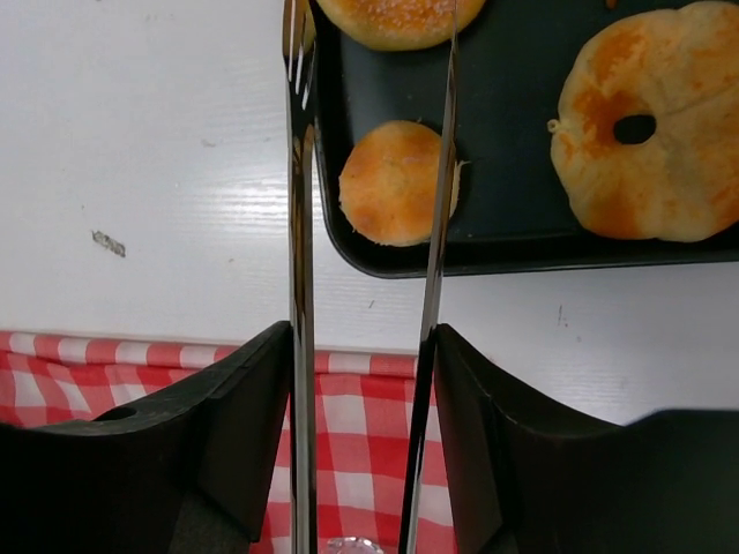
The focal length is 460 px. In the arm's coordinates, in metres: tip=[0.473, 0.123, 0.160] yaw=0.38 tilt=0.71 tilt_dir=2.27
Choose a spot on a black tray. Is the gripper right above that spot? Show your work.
Black tray: pixel (520, 237)
Spot straight below the gripper: (424, 267)
Offset right in the image ≈ 0.052 m
Offset up in the image ≈ 0.017 m
Image right, in the arm's axes = (cos(yaw), sin(yaw)) = (cos(0.38), sin(0.38)) = (0.929, 0.371)
Image up, in the arm's axes = (-sin(yaw), cos(yaw)) = (-0.371, 0.929)
Move = offset right × image right + offset up × image up = 0.052 × (0.929, 0.371) + 0.017 × (-0.371, 0.929) = (0.042, 0.035) m
New position = tip + move = (0.473, 0.123) + (0.042, 0.035) = (0.515, 0.158) m
Distance to move = √(0.042² + 0.035²) = 0.055 m
Lined up (within 0.02 m)? 0.055 ≥ 0.02, so no
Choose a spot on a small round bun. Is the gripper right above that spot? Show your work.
Small round bun: pixel (395, 182)
Spot straight below the gripper: (424, 267)
Offset right in the image ≈ -0.013 m
Offset up in the image ≈ 0.048 m
Image right, in the arm's axes = (cos(yaw), sin(yaw)) = (cos(0.38), sin(0.38)) = (0.929, 0.371)
Image up, in the arm's axes = (-sin(yaw), cos(yaw)) = (-0.371, 0.929)
Move = offset right × image right + offset up × image up = -0.013 × (0.929, 0.371) + 0.048 × (-0.371, 0.929) = (-0.030, 0.040) m
New position = tip + move = (0.473, 0.123) + (-0.030, 0.040) = (0.443, 0.163) m
Distance to move = √((-0.030)² + 0.040²) = 0.050 m
Lined up (within 0.02 m)? 0.050 ≥ 0.02, so no
